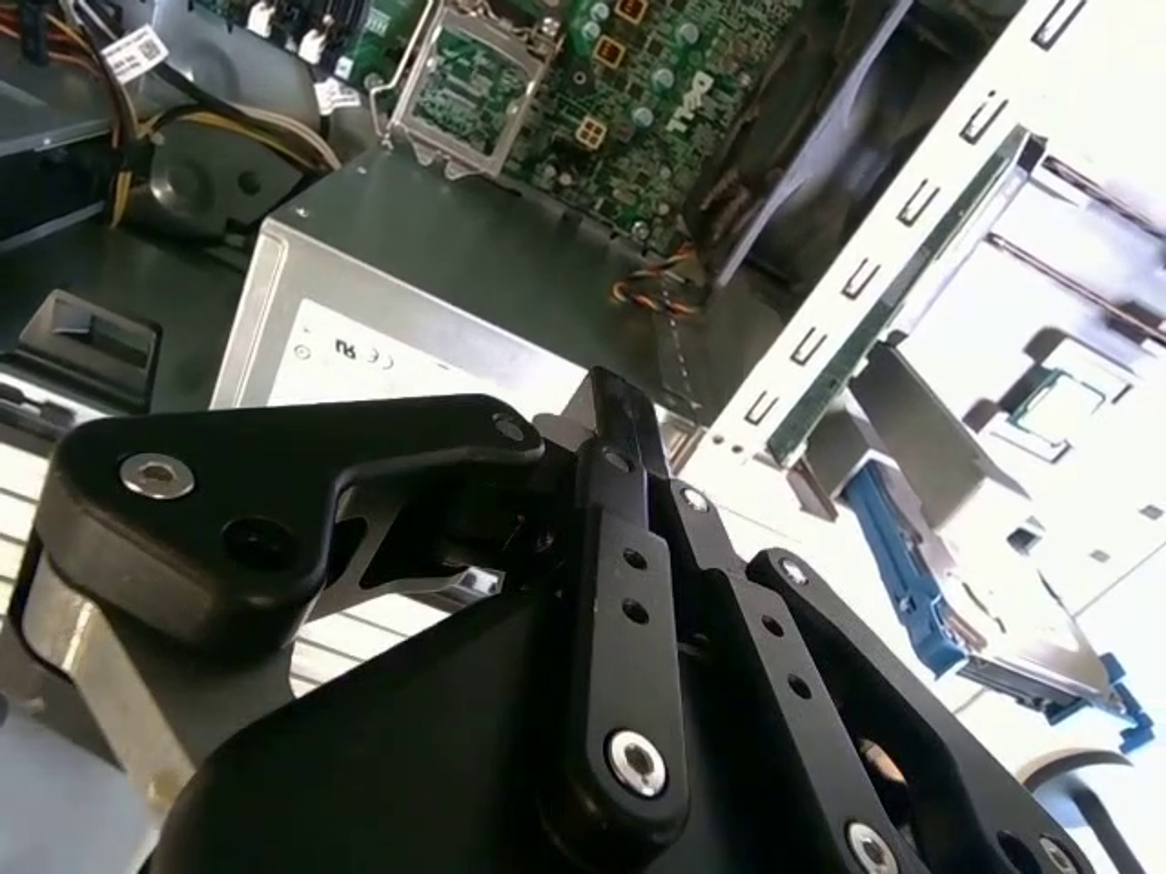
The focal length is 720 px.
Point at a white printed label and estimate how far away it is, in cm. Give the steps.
Position in the image: (139, 50)
Opposite edges: (112, 68), (160, 38)
Span in the image = √((160 − 112)² + (68 − 38)²) = 57 px
Physical span ≈ 2.2 cm
Distance = focal length × physical span ÷ span in the image = 720 × 2.2 ÷ 57 = 27.8 cm
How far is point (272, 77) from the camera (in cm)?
31.5
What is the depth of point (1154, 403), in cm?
39.7
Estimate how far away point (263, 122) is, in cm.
31.7
